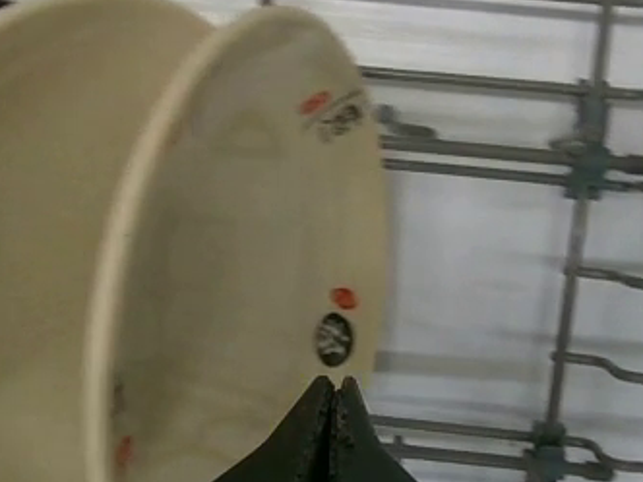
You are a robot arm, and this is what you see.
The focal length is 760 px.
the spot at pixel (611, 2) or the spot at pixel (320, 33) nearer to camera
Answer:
The spot at pixel (320, 33) is closest.
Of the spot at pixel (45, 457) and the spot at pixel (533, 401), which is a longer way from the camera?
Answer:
The more distant is the spot at pixel (533, 401).
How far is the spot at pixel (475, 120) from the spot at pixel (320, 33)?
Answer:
I'd say 10.3 centimeters.
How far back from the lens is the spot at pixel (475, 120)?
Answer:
Depth: 27.7 centimeters.
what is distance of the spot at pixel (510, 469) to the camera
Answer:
Approximately 28.2 centimeters.
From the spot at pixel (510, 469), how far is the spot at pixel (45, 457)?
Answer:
I'd say 17.2 centimeters.
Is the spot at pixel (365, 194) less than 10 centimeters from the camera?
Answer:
no
